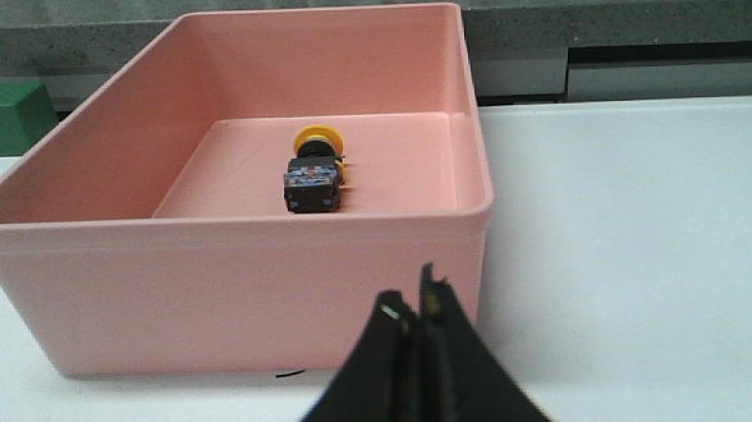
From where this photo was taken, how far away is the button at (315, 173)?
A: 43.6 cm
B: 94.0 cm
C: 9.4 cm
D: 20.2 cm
A
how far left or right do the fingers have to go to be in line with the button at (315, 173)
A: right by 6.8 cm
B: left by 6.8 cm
B
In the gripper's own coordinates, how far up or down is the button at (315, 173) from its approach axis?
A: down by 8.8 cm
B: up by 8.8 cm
A
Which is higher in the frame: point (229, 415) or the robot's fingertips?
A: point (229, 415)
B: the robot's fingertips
B
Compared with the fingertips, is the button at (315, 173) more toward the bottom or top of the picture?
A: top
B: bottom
A
